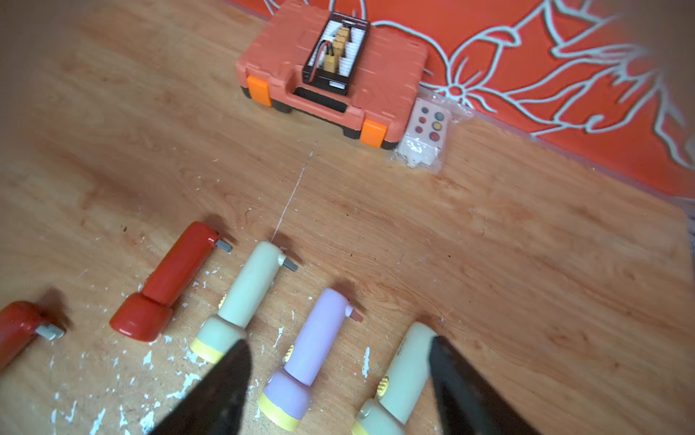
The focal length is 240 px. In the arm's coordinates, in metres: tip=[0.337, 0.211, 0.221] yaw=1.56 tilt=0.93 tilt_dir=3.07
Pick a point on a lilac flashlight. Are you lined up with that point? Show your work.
Lilac flashlight: pixel (312, 349)
Going straight down, the gripper lands at: (325, 345)
Offset right in the image ≈ -0.013 m
Offset up in the image ≈ -0.004 m
Image right, in the arm's axes = (cos(yaw), sin(yaw)) = (cos(1.56), sin(1.56)) = (0.011, 1.000)
Image up, in the arm's axes = (-sin(yaw), cos(yaw)) = (-1.000, 0.011)
Move = offset right × image right + offset up × image up = -0.013 × (0.011, 1.000) + (-0.004) × (-1.000, 0.011) = (0.004, -0.013) m
Goal = tip + move = (0.337, 0.211) + (0.004, -0.013) = (0.341, 0.198) m
Length of the move = √(0.004² + (-0.013)²) = 0.014 m
Lined up (within 0.02 m)? 0.014 < 0.02, so yes
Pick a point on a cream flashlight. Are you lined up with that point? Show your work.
Cream flashlight: pixel (406, 368)
Going straight down, the gripper lands at: (325, 345)
Offset right in the image ≈ 0.084 m
Offset up in the image ≈ -0.019 m
Image right, in the arm's axes = (cos(yaw), sin(yaw)) = (cos(1.56), sin(1.56)) = (0.011, 1.000)
Image up, in the arm's axes = (-sin(yaw), cos(yaw)) = (-1.000, 0.011)
Move = offset right × image right + offset up × image up = 0.084 × (0.011, 1.000) + (-0.019) × (-1.000, 0.011) = (0.020, 0.084) m
Goal = tip + move = (0.337, 0.211) + (0.020, 0.084) = (0.357, 0.295) m
Length of the move = √(0.020² + 0.084²) = 0.086 m
Lined up (within 0.02 m)? 0.086 ≥ 0.02, so no
